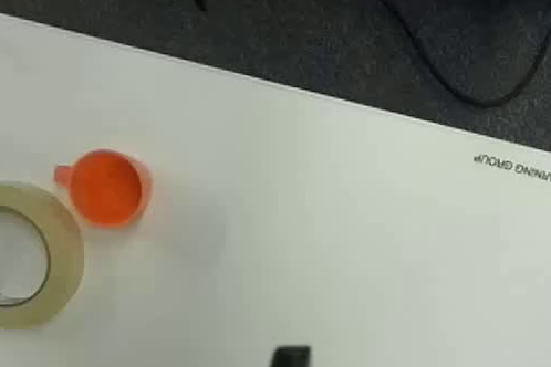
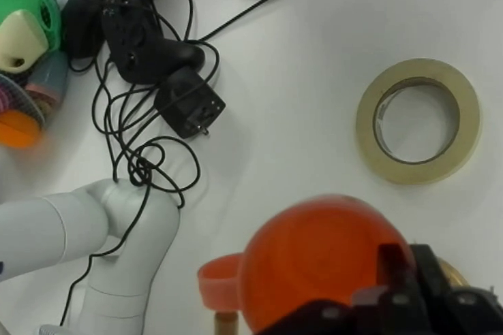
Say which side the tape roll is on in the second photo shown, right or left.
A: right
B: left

A

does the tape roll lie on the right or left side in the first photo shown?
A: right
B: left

B

